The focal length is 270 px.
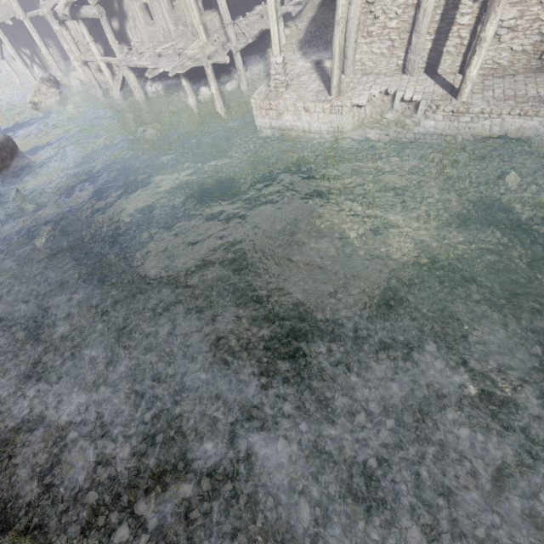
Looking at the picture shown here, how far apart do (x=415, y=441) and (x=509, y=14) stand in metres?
13.9

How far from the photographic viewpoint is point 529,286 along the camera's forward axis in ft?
22.7

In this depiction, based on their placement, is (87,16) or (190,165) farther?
(87,16)

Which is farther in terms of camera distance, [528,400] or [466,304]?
[466,304]

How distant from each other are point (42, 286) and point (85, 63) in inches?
702

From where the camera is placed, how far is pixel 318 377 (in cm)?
641

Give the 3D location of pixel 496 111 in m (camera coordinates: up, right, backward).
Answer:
(5.49, 7.71, -9.33)

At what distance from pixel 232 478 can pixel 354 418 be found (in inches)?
108

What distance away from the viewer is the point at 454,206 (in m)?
8.82

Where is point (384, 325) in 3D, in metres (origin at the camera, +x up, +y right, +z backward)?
(-1.38, 2.87, -6.93)

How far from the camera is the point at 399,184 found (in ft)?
32.3

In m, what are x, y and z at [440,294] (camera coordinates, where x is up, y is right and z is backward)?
(-0.59, 4.45, -7.18)

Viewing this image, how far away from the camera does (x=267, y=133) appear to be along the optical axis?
13383 mm

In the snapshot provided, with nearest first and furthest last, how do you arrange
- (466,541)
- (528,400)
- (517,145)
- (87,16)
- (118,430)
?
(466,541) → (528,400) → (118,430) → (517,145) → (87,16)

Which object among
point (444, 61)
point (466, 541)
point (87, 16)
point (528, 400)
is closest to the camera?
point (466, 541)

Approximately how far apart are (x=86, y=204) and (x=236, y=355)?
11.0 meters

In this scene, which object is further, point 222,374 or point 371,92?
point 371,92

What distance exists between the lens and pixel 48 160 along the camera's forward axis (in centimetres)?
1639

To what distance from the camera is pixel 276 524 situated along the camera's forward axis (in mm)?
4832

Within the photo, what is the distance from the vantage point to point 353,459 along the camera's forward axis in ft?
17.5

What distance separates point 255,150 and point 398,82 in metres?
6.61

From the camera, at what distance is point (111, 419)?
253 inches

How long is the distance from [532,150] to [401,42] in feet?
21.4
